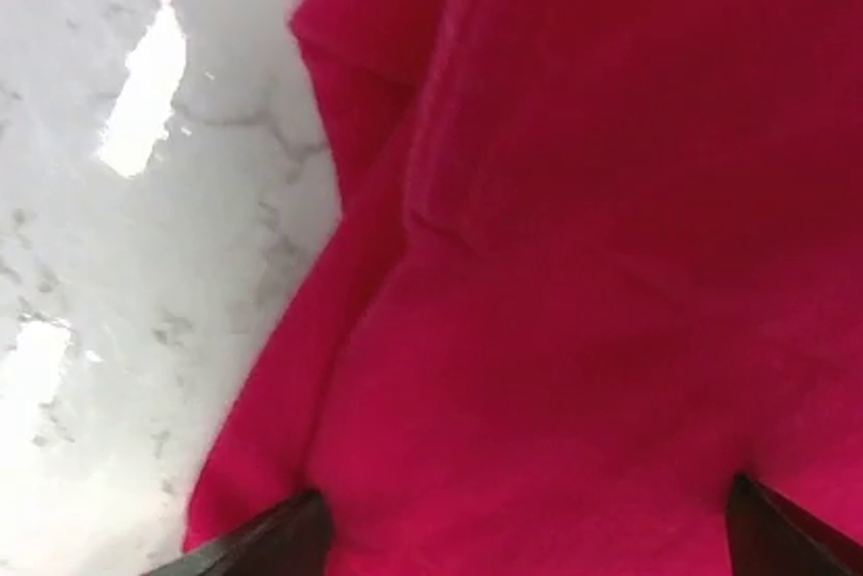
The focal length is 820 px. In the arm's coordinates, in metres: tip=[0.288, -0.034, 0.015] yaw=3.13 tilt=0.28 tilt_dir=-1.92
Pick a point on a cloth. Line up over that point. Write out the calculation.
Cloth: pixel (788, 193)
Going straight down, the gripper lands at: (519, 505)
Error right in the picture ~ 0.037 m
Error up in the picture ~ 0.060 m
Picture right, in the arm's axes = (cos(yaw), sin(yaw)) = (cos(3.13), sin(3.13)) = (-1.000, 0.012)
Picture up, in the arm's axes = (-sin(yaw), cos(yaw)) = (-0.012, -1.000)
Move = error right * picture right + error up * picture up = 0.037 * (-1.000, 0.012) + 0.060 * (-0.012, -1.000) = (-0.038, -0.060) m
Target = tip + move = (0.288, -0.034) + (-0.038, -0.060) = (0.250, -0.094) m
Length of the move = sqrt((-0.038)**2 + (-0.060)**2) = 0.071 m
Lined up to begin with (within 0.02 m)? 0.071 >= 0.02, so no
